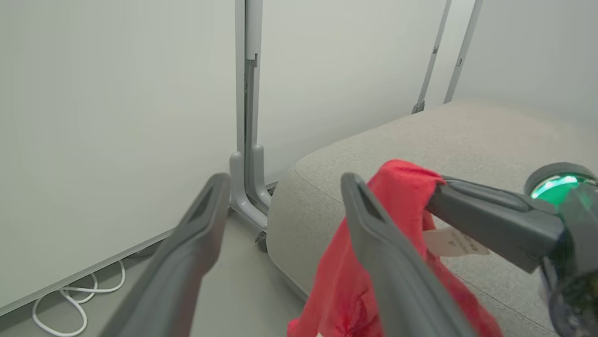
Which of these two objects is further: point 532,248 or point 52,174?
point 52,174

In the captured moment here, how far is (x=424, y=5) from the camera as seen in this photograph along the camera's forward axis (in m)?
1.21

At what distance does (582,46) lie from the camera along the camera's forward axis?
3.398ft

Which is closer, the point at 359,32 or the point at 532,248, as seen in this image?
the point at 532,248

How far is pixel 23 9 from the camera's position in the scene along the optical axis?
407 millimetres

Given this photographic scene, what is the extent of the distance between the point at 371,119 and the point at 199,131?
2.731ft

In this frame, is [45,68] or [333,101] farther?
[333,101]

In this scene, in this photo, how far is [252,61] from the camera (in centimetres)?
74.5

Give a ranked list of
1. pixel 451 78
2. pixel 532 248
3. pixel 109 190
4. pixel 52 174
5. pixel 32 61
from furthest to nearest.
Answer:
1. pixel 451 78
2. pixel 109 190
3. pixel 52 174
4. pixel 32 61
5. pixel 532 248

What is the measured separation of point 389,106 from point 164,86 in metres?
1.05

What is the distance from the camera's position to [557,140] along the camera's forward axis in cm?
74.6

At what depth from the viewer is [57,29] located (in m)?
0.45

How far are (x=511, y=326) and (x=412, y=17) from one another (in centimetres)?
119.1

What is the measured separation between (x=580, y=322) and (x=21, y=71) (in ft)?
2.19

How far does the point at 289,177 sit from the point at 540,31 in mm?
1246

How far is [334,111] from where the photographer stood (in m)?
1.09

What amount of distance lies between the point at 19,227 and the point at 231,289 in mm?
450

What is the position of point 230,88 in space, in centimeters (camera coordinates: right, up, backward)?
(-17.0, 20.2, -73.2)

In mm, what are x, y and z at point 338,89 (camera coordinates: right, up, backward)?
(146, 284, -1050)

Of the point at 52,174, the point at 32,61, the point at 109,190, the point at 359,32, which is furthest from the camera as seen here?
the point at 359,32

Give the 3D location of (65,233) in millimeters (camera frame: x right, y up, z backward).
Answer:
(-477, -134, -584)

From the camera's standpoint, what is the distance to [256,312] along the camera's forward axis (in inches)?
26.72

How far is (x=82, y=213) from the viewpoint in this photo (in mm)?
594
